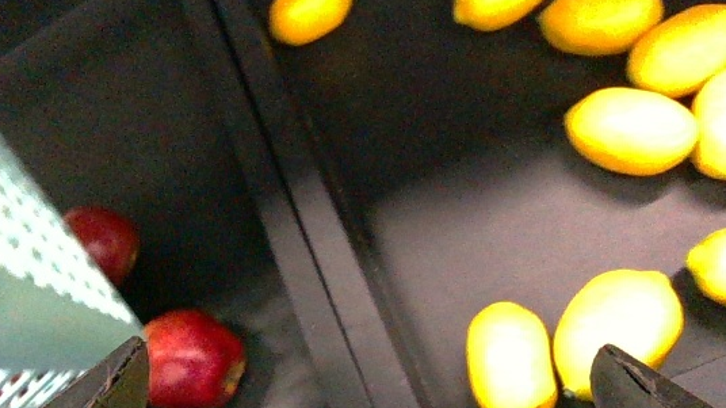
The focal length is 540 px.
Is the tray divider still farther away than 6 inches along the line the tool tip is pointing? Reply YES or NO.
YES.
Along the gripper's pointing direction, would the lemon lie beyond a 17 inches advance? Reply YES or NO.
NO.
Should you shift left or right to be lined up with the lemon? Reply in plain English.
The lemon is positioned to the gripper's right.
